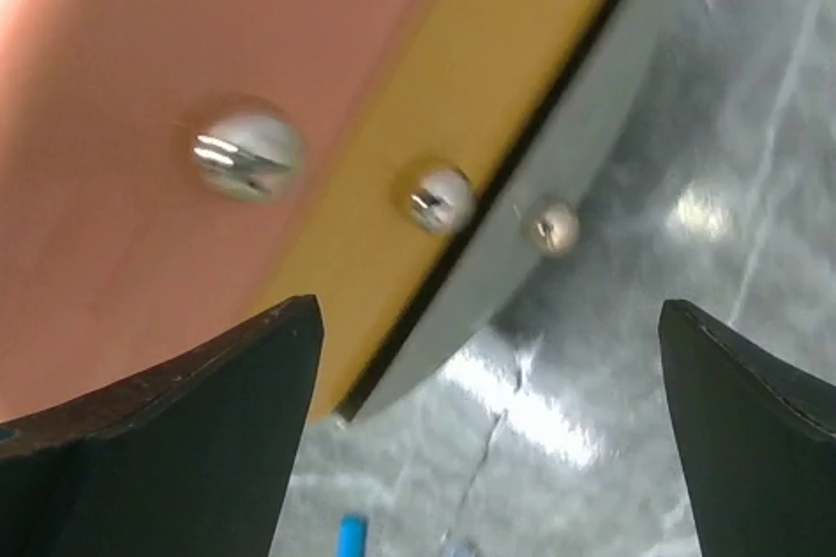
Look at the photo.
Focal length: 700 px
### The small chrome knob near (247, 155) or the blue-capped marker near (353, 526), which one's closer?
The small chrome knob, it seems.

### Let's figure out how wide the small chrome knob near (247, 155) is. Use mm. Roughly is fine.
Probably around 23 mm.

